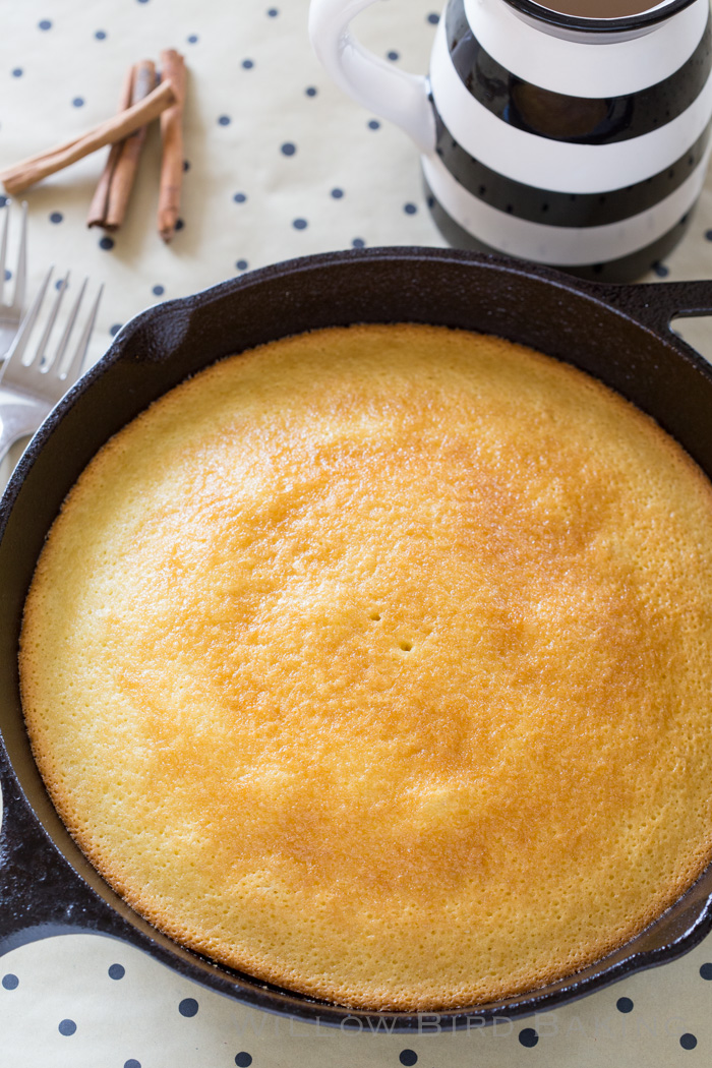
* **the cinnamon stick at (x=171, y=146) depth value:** 19.7 in.
